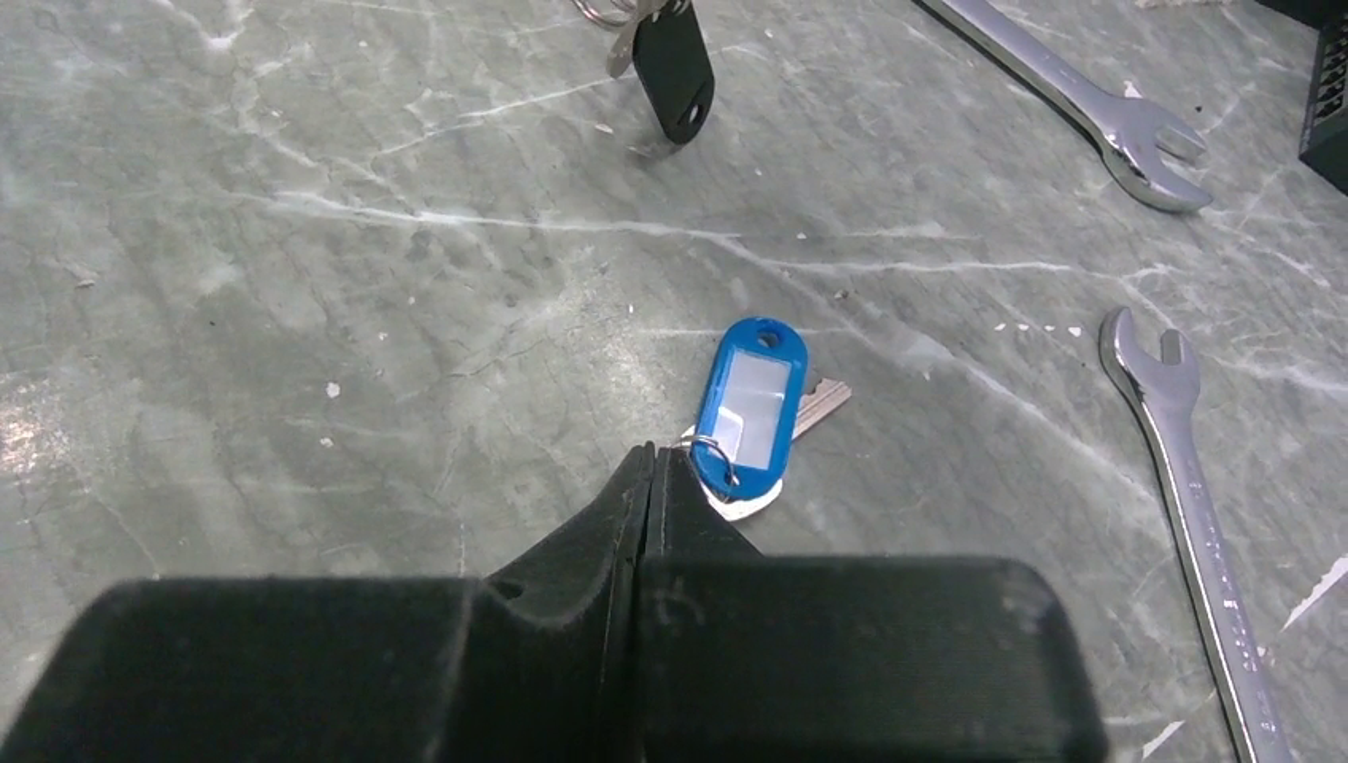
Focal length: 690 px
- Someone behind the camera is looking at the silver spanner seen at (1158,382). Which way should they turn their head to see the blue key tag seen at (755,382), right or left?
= left
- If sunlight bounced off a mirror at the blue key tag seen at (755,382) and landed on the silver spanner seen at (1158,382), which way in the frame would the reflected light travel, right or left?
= right
